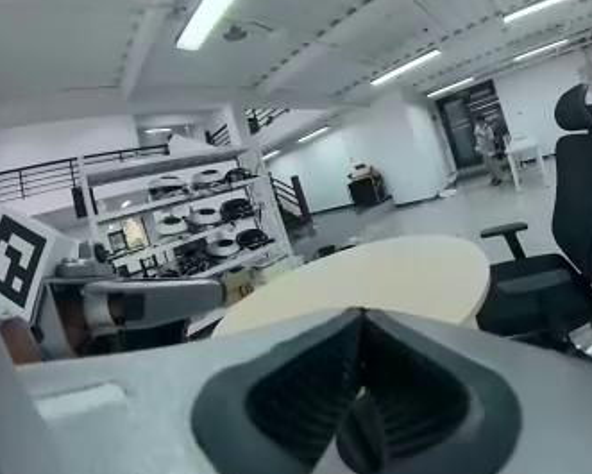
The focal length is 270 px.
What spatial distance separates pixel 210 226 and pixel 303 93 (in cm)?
270.1

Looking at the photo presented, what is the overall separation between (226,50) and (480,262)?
295.4cm

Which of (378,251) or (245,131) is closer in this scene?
(378,251)

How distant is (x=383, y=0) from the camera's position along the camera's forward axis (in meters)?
1.835

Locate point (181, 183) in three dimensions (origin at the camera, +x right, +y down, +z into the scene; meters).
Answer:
(-1.102, -0.475, 2.549)

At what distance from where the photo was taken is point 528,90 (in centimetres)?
315.7

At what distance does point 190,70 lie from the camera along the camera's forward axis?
262.8cm

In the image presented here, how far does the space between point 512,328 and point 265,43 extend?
123.22 inches

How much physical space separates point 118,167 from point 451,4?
3869 mm

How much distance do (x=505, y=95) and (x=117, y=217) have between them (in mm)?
5946

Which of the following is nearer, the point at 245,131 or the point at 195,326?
the point at 195,326

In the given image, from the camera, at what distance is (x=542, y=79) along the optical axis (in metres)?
2.918

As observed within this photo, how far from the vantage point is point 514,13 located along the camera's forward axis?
1.678m

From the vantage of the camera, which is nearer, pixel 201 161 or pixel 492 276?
pixel 492 276

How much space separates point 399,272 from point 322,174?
4.856 metres

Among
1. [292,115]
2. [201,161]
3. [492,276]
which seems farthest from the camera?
[292,115]

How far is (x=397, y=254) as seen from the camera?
1003mm

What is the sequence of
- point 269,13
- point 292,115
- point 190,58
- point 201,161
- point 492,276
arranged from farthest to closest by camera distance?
point 292,115, point 201,161, point 190,58, point 269,13, point 492,276

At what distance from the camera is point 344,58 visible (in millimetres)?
3039

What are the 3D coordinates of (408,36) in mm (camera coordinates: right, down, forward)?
(1392, -2651, 2712)

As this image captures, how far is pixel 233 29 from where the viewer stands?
1.664 metres

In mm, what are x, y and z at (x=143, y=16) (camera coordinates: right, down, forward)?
(-1247, -1527, 1560)

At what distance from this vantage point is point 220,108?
10.824 ft
